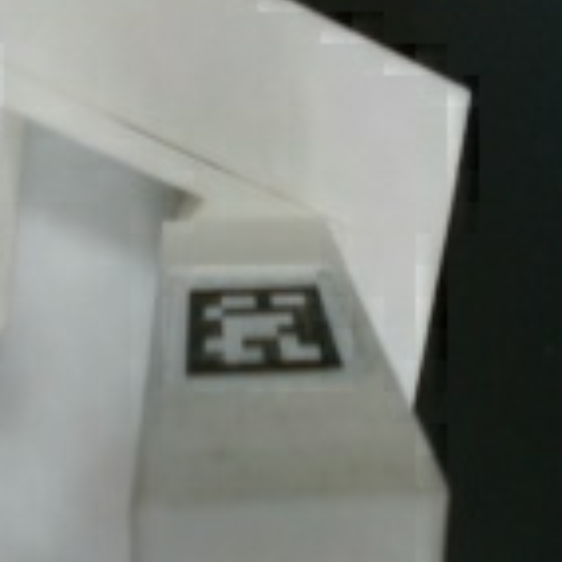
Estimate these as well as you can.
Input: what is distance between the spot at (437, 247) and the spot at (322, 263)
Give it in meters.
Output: 0.035 m.
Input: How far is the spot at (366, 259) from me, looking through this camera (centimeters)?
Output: 12.7 cm.
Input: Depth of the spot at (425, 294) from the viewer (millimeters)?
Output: 130 mm.
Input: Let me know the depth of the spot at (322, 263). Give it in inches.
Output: 4.1 in.
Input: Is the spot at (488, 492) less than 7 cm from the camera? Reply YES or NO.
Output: NO.
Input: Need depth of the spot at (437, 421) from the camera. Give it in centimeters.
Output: 16.6 cm.
